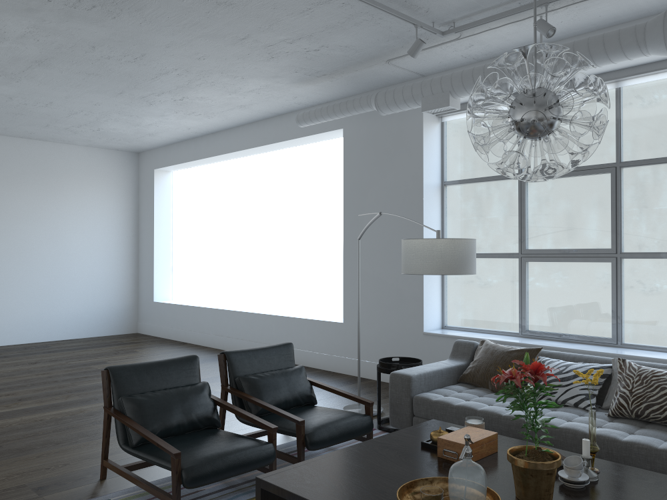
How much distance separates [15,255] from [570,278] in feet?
47.8

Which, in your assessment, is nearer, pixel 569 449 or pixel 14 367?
pixel 569 449

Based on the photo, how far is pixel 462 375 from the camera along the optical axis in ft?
14.7

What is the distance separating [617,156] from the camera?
16.5 ft

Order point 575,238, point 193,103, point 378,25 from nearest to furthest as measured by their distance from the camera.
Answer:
1. point 378,25
2. point 193,103
3. point 575,238

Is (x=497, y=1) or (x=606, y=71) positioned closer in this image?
(x=497, y=1)

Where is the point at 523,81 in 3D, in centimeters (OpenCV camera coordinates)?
(70, -62, 219)

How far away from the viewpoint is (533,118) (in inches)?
86.7

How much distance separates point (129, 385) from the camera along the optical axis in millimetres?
3636

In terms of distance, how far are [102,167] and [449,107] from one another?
7.11m

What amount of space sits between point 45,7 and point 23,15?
0.28 metres

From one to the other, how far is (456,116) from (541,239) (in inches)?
482

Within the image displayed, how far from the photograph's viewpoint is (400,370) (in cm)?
432

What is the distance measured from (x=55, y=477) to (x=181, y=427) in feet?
2.86

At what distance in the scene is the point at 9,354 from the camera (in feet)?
27.2

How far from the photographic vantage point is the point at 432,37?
16.4 ft

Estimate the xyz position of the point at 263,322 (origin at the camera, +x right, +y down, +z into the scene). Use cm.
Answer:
(-94, 98, 799)

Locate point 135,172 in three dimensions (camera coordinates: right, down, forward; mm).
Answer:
(-3548, -1390, 10585)

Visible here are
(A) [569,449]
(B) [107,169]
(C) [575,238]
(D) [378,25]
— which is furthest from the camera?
(C) [575,238]

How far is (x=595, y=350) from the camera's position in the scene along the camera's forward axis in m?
4.87

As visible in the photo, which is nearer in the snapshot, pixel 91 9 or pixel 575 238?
pixel 91 9

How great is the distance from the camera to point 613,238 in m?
5.05

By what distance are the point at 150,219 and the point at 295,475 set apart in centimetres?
841
